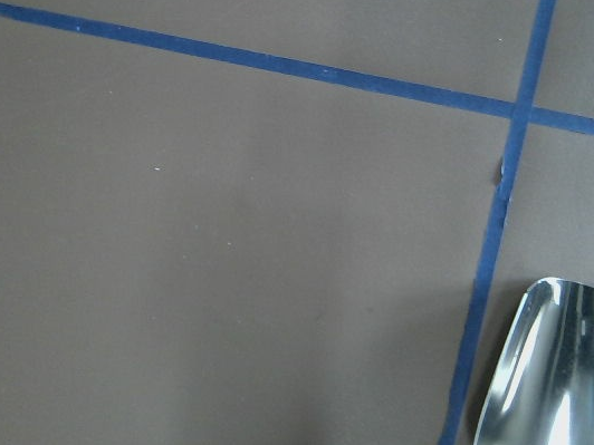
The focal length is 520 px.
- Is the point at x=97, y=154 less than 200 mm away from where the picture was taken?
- No.
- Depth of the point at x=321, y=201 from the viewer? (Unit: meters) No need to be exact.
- I'd say 0.32 m.
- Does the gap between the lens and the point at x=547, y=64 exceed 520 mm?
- No.
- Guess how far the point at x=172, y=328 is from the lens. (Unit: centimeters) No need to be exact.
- The point at x=172, y=328 sits about 33 cm away.
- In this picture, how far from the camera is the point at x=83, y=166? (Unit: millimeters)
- 336 mm.
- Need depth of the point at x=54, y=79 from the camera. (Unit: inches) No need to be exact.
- The depth is 13 in.
